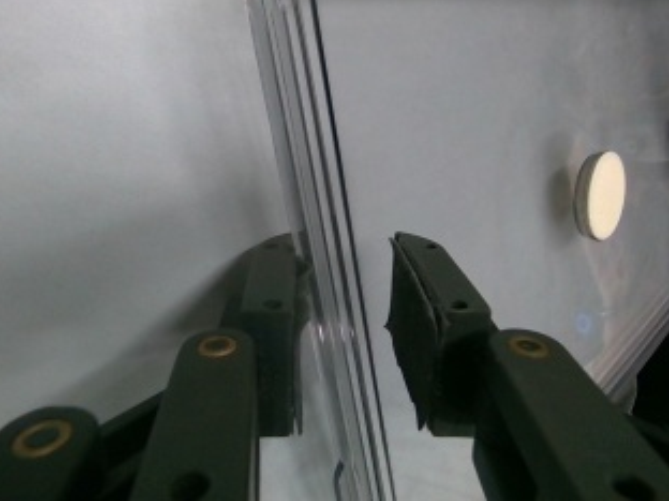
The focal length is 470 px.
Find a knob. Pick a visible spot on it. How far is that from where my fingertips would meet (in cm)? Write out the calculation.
Where the fingertips would meet: pixel (342, 274), depth ≈ 11.4 cm
Knob: pixel (601, 193), depth ≈ 19.6 cm
Forward = object depth - fingertip depth = 19.6 - 11.4 = 8.2 cm
Right of the fingertips ≈ 11.7 cm
Down from the fingertips ≈ -2.9 cm
Total distance = √(forward² + right² + down²) = √(8.2² + 11.7² + (-2.9)²) = 14.6 cm
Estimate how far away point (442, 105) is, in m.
0.133
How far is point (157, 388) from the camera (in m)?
0.080
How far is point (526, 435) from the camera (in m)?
0.057
